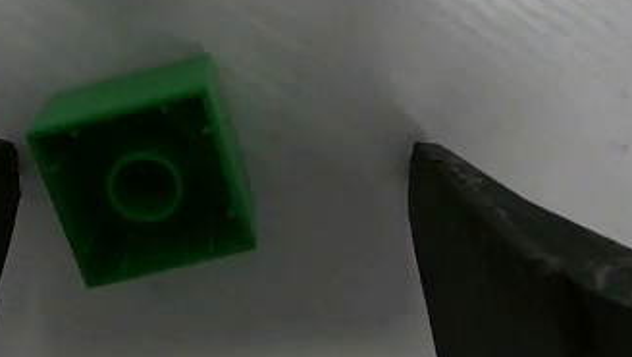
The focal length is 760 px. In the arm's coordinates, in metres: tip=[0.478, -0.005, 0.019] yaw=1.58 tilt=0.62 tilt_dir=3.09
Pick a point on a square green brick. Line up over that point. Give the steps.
Square green brick: at (137, 155)
Going straight down, the gripper lands at: (208, 159)
Gap right in the image ≈ -0.012 m
Gap up in the image ≈ 0.009 m
Image right, in the arm's axes = (cos(yaw), sin(yaw)) = (cos(1.58), sin(1.58)) = (-0.009, 1.000)
Image up, in the arm's axes = (-sin(yaw), cos(yaw)) = (-1.000, -0.009)
Move = gap right × image right + gap up × image up = -0.012 × (-0.009, 1.000) + 0.009 × (-1.000, -0.009) = (-0.009, -0.012) m
Goal = tip + move = (0.478, -0.005) + (-0.009, -0.012) = (0.469, -0.017) m
Distance to move = √((-0.009)² + (-0.012)²) = 0.015 m
Lined up before moving (within 0.02 m)? 0.015 < 0.02, so yes
